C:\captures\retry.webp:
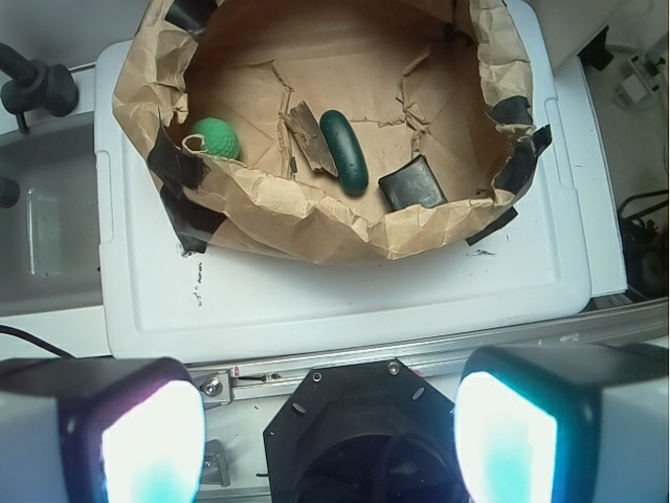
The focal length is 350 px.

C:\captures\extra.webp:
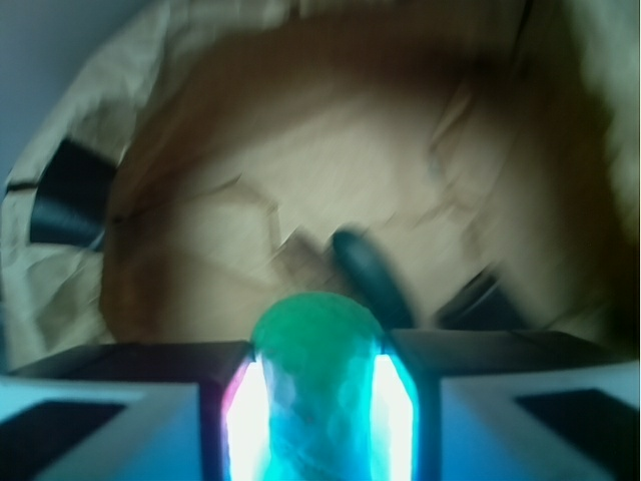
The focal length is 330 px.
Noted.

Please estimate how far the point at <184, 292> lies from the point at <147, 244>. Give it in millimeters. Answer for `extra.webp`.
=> 37 millimeters
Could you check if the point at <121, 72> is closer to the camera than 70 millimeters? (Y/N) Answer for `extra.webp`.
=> N
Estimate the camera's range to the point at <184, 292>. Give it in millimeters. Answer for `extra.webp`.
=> 195 millimeters
